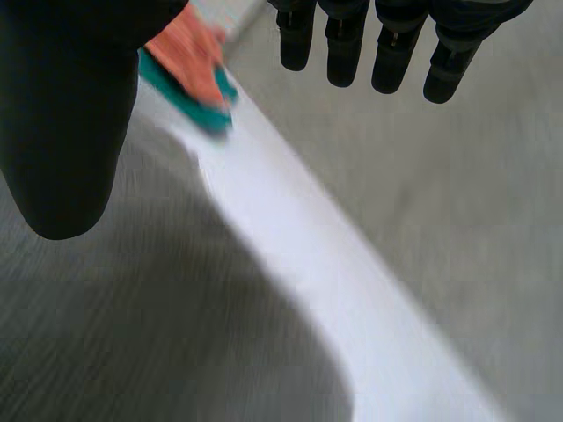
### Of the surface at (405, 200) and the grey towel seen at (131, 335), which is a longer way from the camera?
The surface at (405, 200) lies farther out.

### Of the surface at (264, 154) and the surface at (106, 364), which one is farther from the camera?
The surface at (264, 154) is the farther one.

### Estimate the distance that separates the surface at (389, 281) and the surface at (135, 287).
It's about 475mm.

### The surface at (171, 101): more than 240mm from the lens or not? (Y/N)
Y

